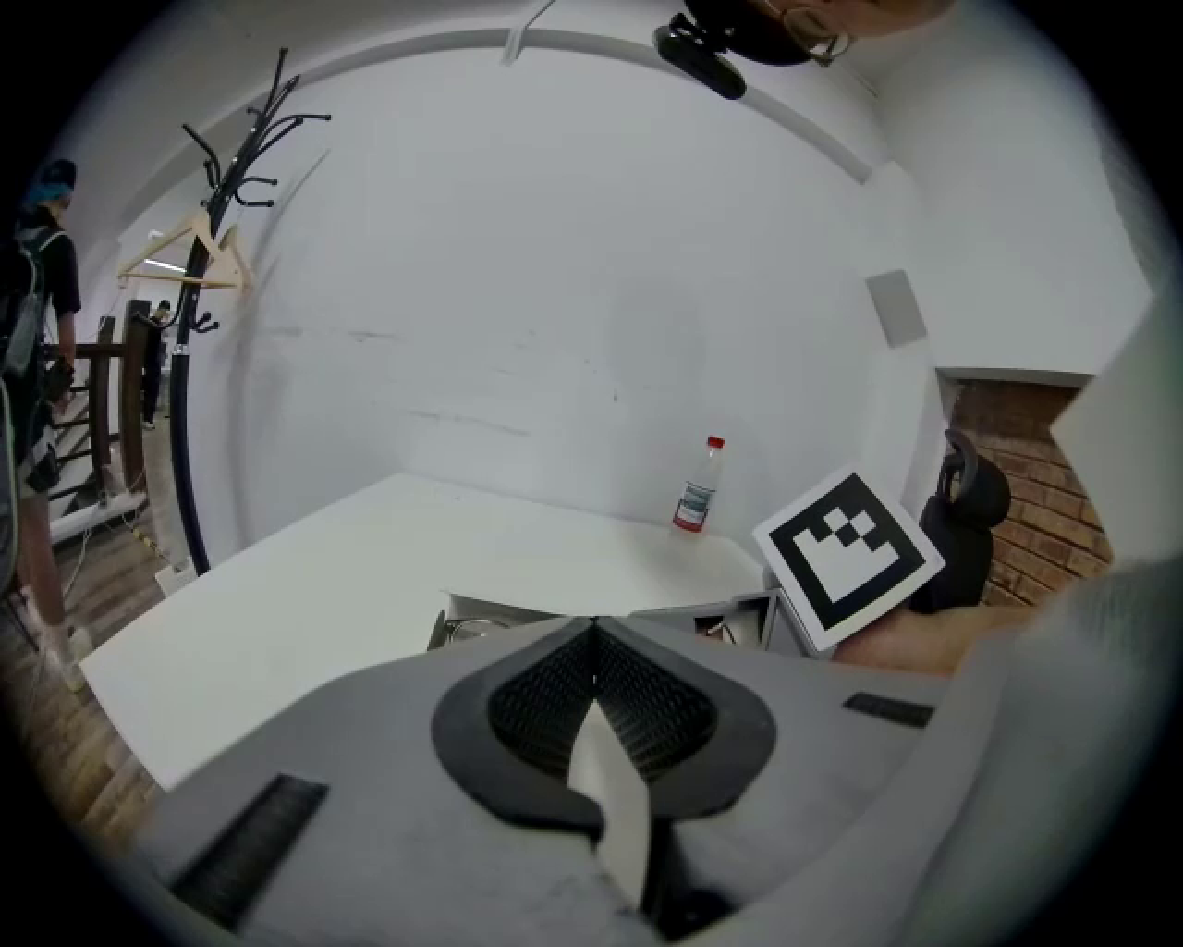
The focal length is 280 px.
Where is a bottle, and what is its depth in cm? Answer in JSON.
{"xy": [692, 511], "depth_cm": 54.2}
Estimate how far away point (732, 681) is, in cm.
6.0
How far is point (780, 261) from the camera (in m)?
0.555
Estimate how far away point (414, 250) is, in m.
0.477
